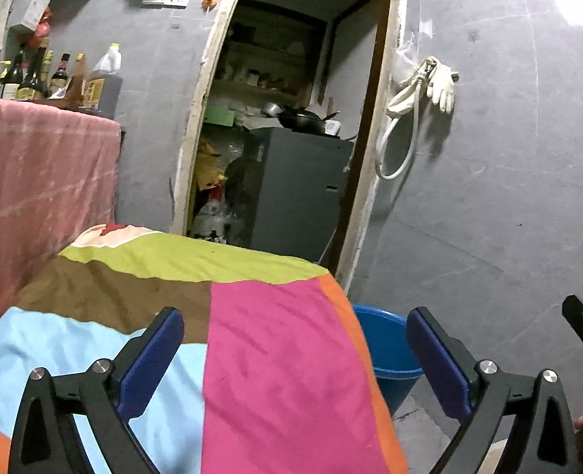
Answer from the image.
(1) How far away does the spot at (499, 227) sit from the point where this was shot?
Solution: 0.586 meters.
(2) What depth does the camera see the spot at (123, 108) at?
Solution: 0.640 meters.
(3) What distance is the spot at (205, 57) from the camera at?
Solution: 0.685 meters.
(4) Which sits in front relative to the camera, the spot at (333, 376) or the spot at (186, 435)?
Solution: The spot at (186, 435).
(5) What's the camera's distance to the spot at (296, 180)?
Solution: 1.299 meters.
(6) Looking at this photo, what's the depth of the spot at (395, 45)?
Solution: 0.855 meters.
